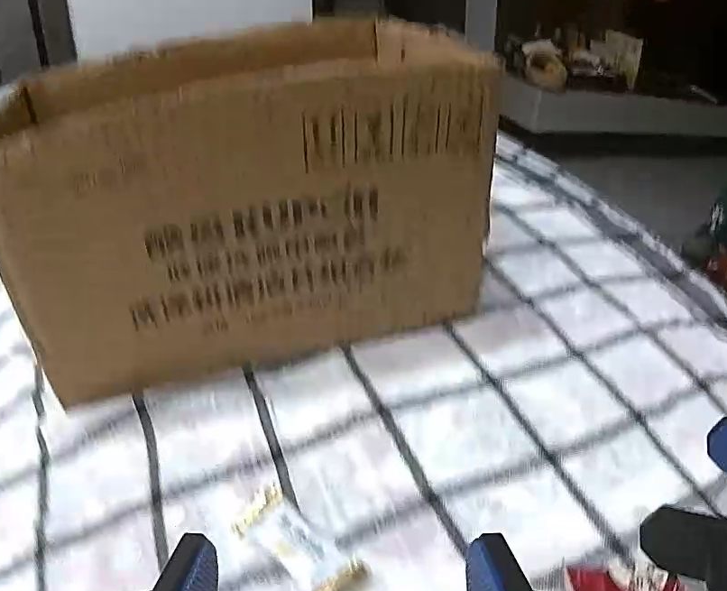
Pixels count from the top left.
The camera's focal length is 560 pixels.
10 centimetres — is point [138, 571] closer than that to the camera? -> No.
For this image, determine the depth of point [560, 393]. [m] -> 0.271 metres or so.
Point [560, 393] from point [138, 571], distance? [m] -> Roughly 0.218 metres.
